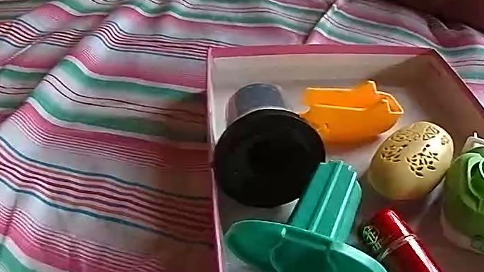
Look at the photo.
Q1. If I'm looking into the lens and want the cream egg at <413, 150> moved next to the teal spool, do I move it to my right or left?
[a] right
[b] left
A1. a

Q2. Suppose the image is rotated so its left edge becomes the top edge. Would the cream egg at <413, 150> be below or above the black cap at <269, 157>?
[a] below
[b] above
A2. a

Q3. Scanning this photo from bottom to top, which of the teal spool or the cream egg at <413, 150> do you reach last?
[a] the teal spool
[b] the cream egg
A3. b

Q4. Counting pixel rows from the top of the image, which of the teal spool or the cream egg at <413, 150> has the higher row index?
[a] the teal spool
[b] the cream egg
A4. a

